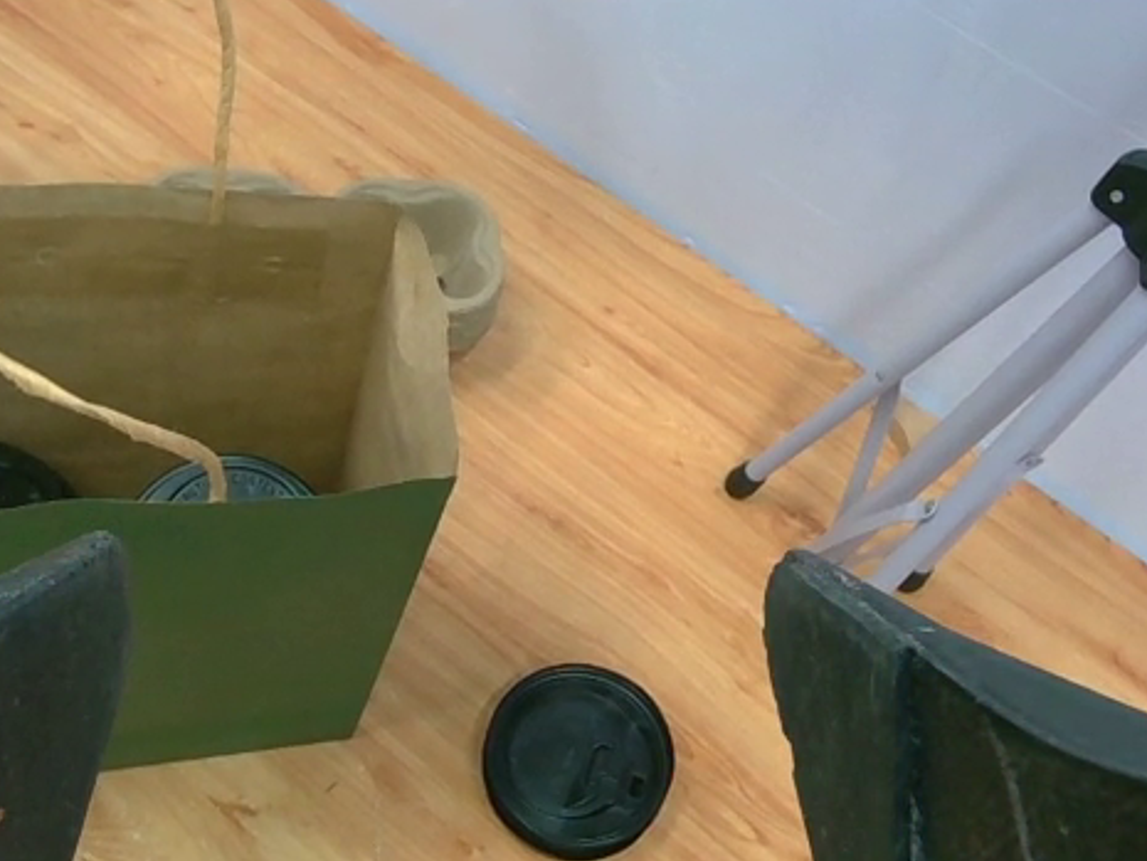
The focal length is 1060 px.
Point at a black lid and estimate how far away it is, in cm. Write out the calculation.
Location: (573, 738)
Opposite edges: (492, 718), (662, 803)
Apparent span = √((662 - 492)² + (803 - 718)²) = 190 px
True span ≈ 9.2 cm
Depth = focal length · true span / apparent span = 1060 · 9.2 / 190 = 51.3 cm
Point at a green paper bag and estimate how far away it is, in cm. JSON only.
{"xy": [233, 314], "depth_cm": 39.9}
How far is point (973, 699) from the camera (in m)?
0.086
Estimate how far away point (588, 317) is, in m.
0.723
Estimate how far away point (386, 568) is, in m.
0.357
